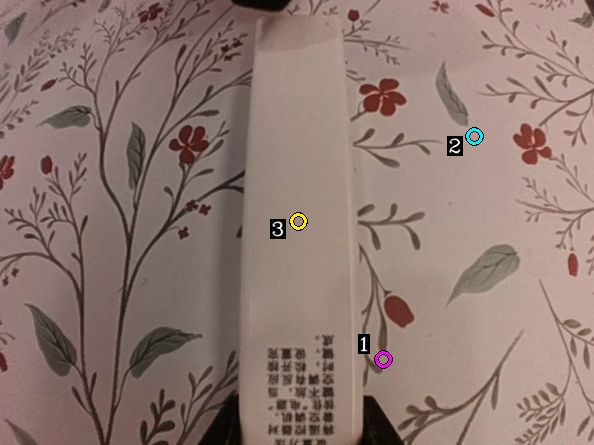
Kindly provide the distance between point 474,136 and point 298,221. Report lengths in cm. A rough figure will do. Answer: 8 centimetres.
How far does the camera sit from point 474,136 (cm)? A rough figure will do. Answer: 12 centimetres.
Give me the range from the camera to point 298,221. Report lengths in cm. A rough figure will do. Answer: 9 centimetres.
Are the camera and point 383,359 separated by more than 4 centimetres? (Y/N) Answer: Y.
